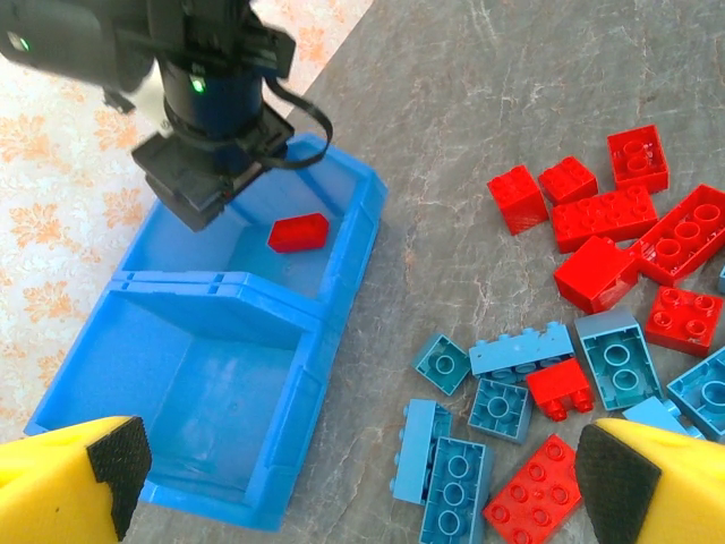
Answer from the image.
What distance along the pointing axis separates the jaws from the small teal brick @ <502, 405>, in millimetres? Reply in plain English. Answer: Only counting the approach direction, the small teal brick @ <502, 405> is forward of the fingertip plane by 156 mm.
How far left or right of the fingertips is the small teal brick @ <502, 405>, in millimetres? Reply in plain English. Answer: Laterally, the small teal brick @ <502, 405> lies away from the gripper tips by 92 mm to the right.
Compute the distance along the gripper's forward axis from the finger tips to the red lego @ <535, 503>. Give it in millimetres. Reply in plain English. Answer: Ignoring sideways offset, the red lego @ <535, 503> is ahead of the fingertips along the approach axis by 100 mm.
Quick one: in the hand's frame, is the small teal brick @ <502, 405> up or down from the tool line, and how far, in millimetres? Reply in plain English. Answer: For the arm to point straight at the small teal brick @ <502, 405>, its up/down shift in the tool frame is 132 mm down.
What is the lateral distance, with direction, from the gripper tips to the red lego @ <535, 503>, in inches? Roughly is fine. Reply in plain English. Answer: To line the gripper up with the red lego @ <535, 503>, it needs to move 4 in to the right.
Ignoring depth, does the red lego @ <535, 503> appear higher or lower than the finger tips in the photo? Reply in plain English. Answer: In the photo, the red lego @ <535, 503> appears lower than the finger tips.
